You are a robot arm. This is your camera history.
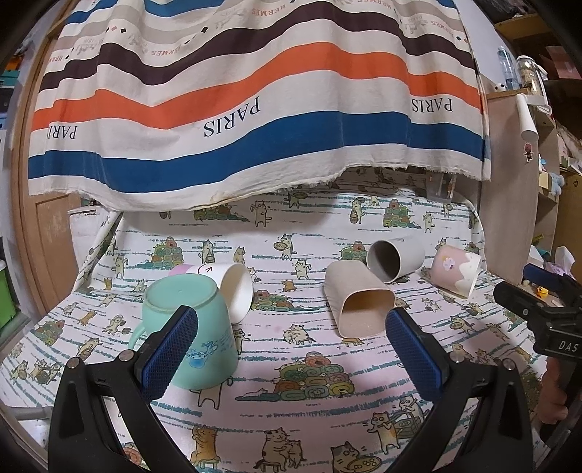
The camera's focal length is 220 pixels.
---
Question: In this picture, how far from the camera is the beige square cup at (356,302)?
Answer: 308 millimetres.

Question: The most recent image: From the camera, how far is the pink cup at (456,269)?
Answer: 315 millimetres.

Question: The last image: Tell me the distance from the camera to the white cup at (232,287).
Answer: 300 millimetres.

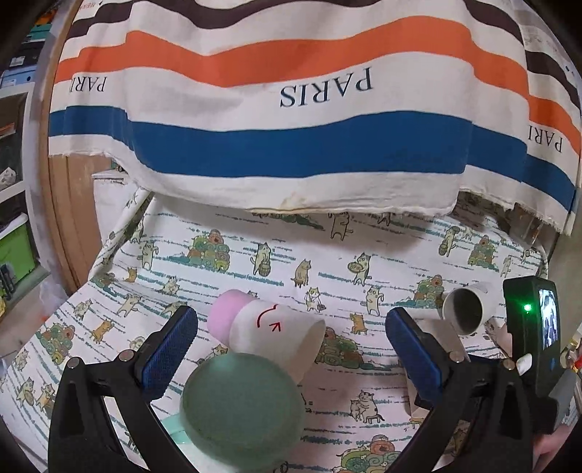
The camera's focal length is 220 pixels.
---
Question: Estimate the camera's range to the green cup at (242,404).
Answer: 102 millimetres.

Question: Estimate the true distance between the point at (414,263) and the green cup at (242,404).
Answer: 334 millimetres.

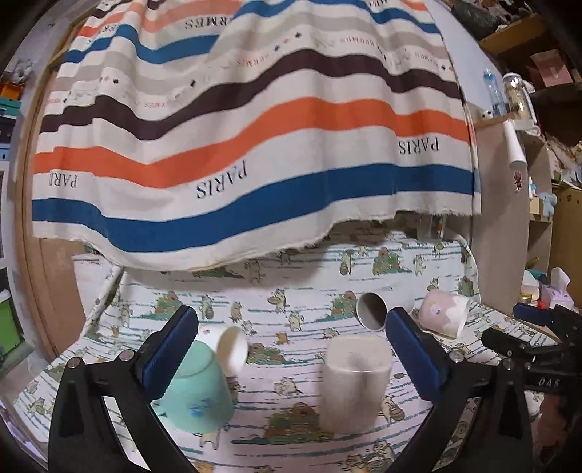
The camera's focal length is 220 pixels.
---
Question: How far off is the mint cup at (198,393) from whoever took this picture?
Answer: 168 millimetres.

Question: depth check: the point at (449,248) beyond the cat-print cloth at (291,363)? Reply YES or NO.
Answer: YES.

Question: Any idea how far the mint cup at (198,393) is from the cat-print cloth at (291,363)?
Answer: 179 millimetres.

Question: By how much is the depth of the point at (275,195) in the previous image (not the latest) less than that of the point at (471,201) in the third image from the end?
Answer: 240 millimetres.

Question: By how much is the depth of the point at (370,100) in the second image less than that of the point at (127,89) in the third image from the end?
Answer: 88 millimetres.

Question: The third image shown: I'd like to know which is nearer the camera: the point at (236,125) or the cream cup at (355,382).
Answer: The cream cup at (355,382).

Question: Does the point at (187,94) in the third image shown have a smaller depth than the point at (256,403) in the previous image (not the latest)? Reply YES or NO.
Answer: NO.

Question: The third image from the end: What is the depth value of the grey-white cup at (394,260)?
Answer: 432 millimetres.

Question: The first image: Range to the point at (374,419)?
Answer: 136 millimetres.

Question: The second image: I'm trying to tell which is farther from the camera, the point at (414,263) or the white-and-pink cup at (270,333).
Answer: The point at (414,263).

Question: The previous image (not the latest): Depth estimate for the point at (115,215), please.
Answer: 371 millimetres.

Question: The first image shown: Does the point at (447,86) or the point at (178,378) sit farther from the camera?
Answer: The point at (447,86).

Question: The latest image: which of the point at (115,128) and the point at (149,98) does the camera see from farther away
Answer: The point at (149,98).

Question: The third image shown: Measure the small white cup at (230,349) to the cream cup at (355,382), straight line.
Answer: 218 millimetres.

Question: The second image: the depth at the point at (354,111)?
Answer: 202 millimetres.

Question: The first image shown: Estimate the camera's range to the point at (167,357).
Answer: 73 millimetres.

